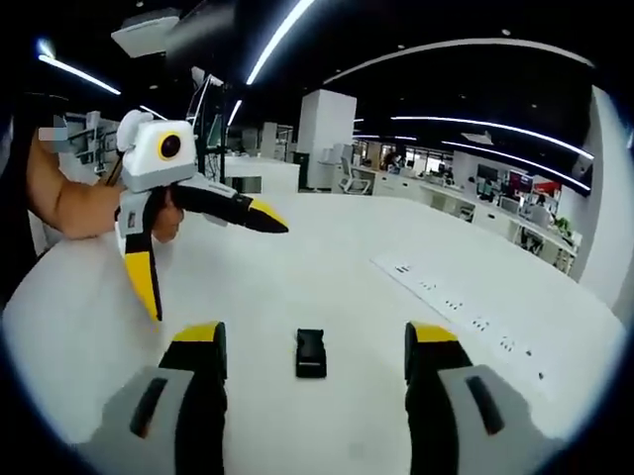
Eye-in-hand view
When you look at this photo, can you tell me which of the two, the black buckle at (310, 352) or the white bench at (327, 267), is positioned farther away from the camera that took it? The white bench, by depth.
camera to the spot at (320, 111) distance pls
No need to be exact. About 414 centimetres from the camera.
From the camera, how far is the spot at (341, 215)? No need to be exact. The depth is 48 centimetres.
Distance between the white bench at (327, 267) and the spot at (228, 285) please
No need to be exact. Somewhere around 12 centimetres.
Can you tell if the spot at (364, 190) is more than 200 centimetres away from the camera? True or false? true
